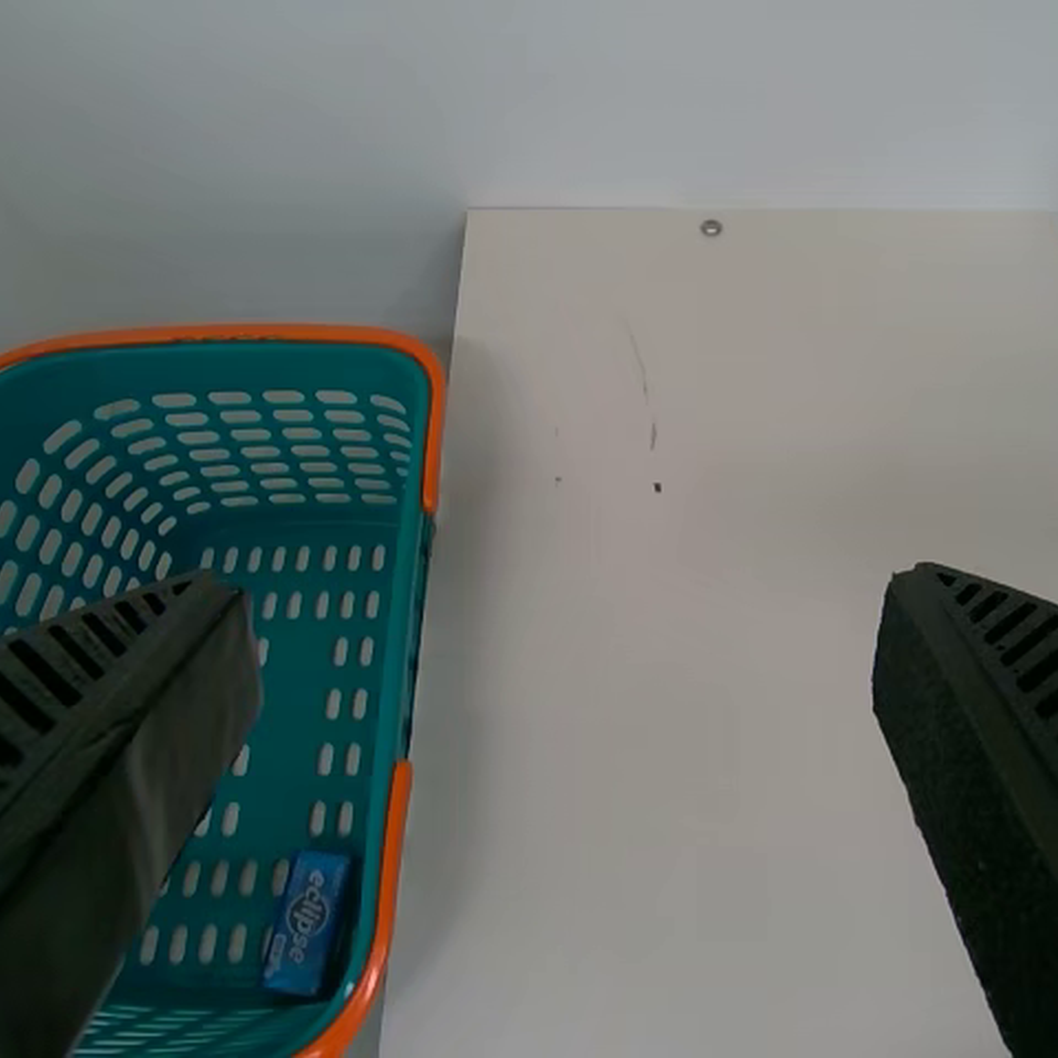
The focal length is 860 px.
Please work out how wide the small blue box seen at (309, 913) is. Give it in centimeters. 3.8 cm
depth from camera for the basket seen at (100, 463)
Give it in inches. 21.4 in
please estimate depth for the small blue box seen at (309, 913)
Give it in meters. 0.503 m
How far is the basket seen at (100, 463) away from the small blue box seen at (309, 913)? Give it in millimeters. 309 mm
